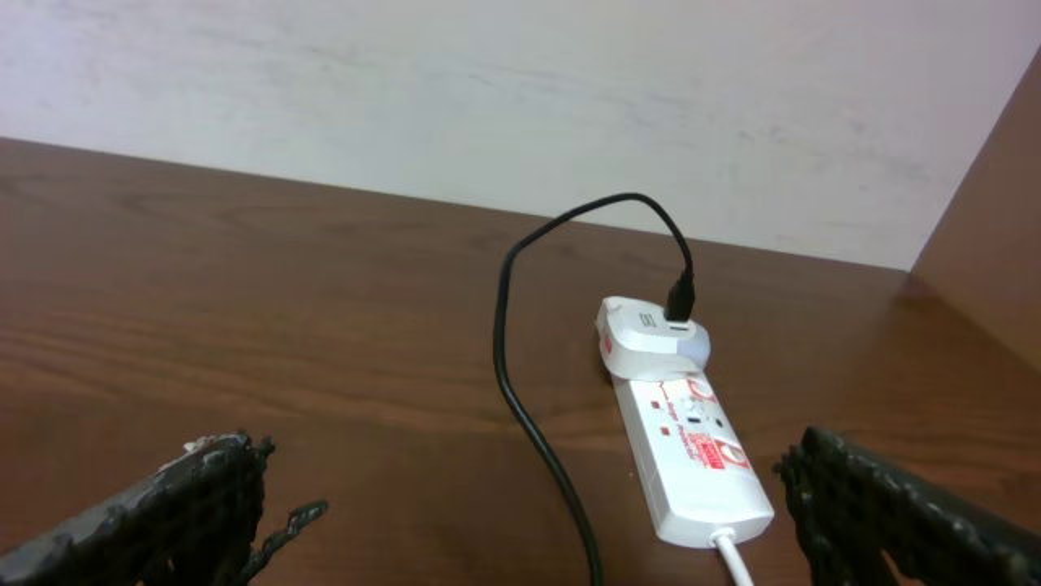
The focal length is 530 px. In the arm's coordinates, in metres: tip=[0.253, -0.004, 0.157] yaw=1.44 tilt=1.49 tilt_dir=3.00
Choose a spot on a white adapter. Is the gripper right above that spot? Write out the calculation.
White adapter: at (656, 349)
Spot straight below the gripper: below the picture
Error right in the picture ≈ 0.104 m
Error up in the picture ≈ 0.211 m
Picture right, in the arm's axes = (cos(yaw), sin(yaw)) = (cos(1.44), sin(1.44)) = (0.130, 0.991)
Picture up, in the arm's axes = (-sin(yaw), cos(yaw)) = (-0.991, 0.130)
Move = error right × picture right + error up × picture up = 0.104 × (0.130, 0.991) + 0.211 × (-0.991, 0.130) = (-0.196, 0.130) m
New position = tip + move = (0.253, -0.004) + (-0.196, 0.130) = (0.057, 0.126) m
Distance to move = √((-0.196)² + 0.130²) = 0.235 m
Lined up (within 0.02 m)? 0.235 ≥ 0.02, so no
